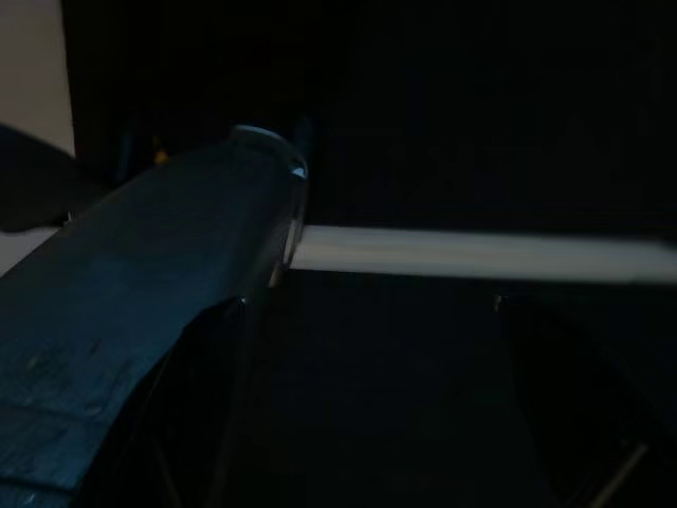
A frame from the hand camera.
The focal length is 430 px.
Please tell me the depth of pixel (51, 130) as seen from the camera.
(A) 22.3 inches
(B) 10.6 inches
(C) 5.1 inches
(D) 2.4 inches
A
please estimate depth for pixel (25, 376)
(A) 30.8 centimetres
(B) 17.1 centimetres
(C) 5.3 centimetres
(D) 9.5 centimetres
D
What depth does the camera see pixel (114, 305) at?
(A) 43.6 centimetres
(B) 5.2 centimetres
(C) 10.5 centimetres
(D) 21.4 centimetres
C
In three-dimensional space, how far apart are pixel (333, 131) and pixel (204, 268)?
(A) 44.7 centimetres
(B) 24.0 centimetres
A
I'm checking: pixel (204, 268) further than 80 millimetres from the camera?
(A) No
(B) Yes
B
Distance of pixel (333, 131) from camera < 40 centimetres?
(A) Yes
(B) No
B
